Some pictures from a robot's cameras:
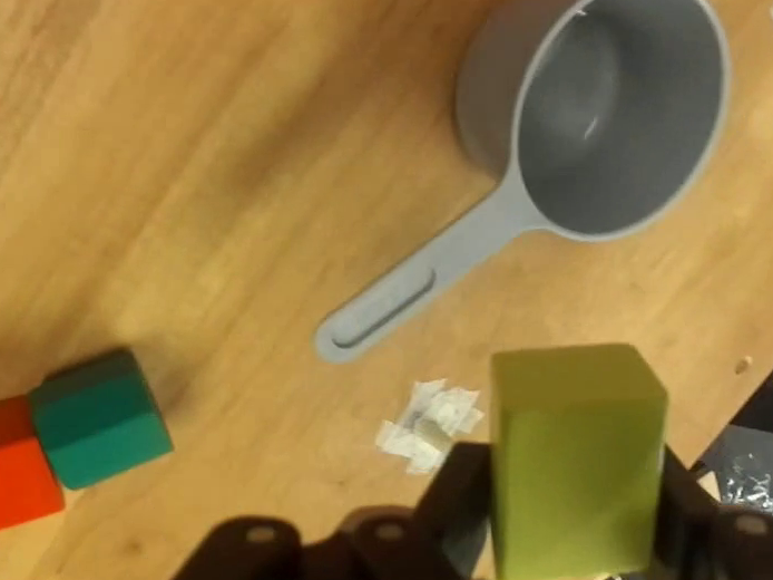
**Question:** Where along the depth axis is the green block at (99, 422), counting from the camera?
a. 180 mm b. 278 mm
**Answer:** b

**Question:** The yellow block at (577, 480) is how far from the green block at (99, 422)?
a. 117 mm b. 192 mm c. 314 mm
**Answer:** b

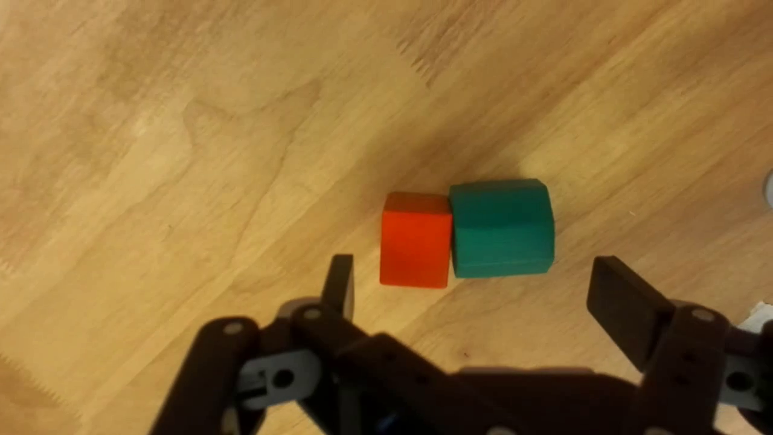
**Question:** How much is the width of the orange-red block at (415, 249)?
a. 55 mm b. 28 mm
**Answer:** b

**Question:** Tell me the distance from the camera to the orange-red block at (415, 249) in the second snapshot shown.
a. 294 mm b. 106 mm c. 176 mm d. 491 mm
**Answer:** c

